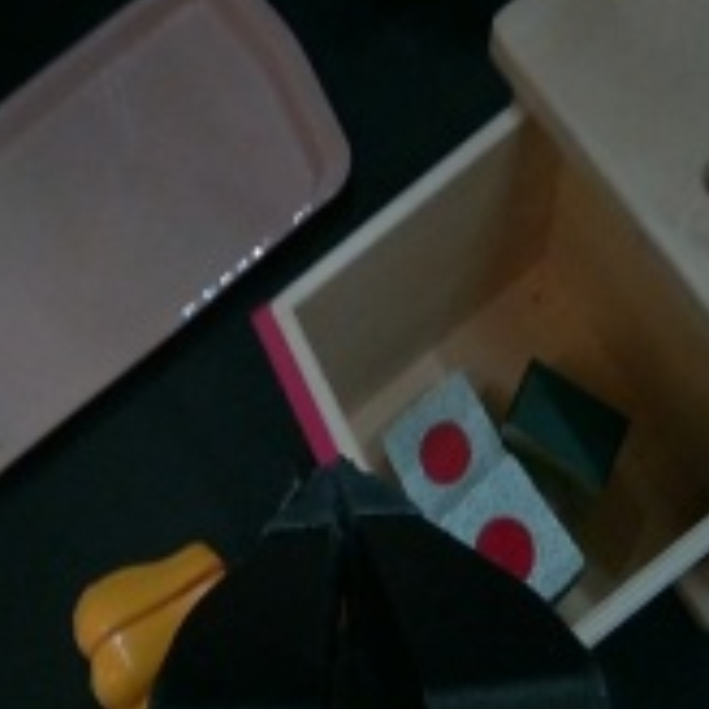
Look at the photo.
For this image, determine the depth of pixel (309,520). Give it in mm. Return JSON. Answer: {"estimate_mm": 112}
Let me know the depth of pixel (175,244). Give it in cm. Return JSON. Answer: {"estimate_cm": 34.7}
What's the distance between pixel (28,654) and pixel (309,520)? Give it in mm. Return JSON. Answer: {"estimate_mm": 232}
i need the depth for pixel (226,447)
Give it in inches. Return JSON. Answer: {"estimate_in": 12.1}
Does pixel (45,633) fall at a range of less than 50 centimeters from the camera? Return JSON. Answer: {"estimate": true}
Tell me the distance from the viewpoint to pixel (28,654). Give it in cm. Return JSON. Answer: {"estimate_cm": 28.3}
